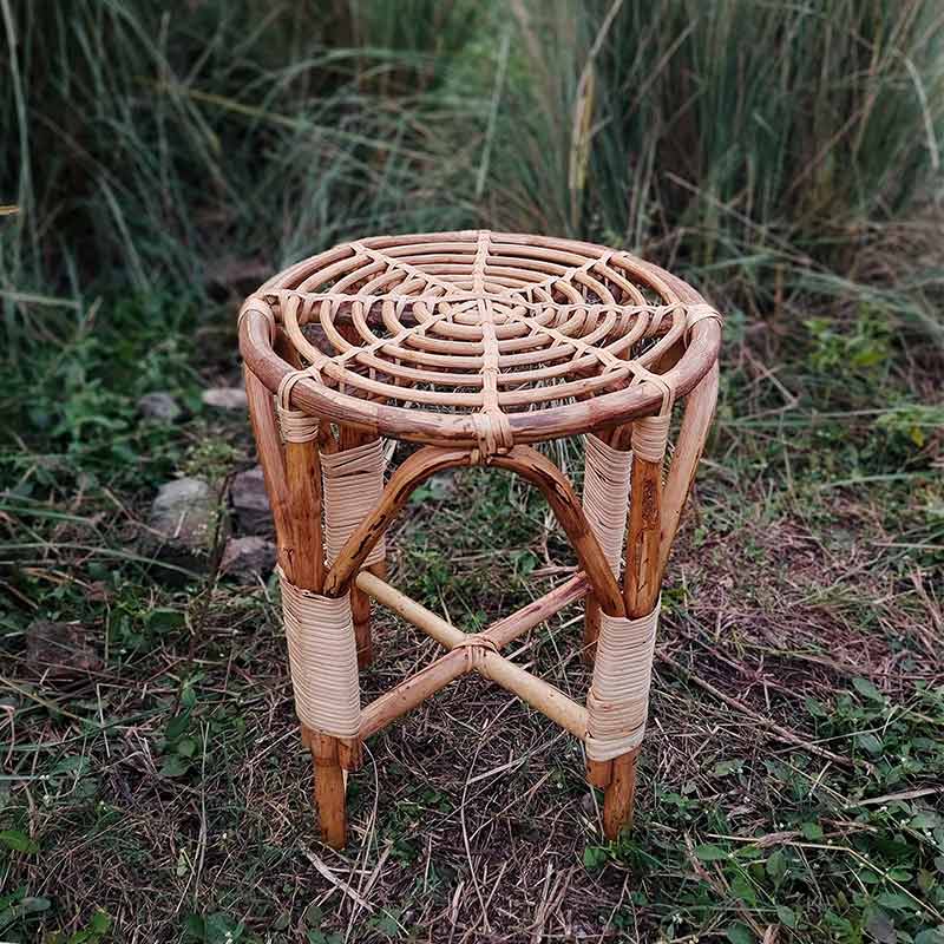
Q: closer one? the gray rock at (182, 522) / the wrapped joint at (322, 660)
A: The wrapped joint
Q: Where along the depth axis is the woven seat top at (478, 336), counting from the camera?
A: Approximately 1.32 meters
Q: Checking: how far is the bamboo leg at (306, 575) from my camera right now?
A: Approximately 1.31 meters
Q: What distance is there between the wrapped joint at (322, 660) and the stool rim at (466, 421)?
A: Approximately 0.26 meters
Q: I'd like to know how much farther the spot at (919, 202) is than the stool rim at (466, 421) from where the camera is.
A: Approximately 0.97 meters
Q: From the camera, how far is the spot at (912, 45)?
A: Approximately 2.00 meters
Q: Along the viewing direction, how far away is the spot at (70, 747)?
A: Approximately 1.51 meters
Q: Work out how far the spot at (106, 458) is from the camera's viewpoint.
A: Approximately 1.91 meters
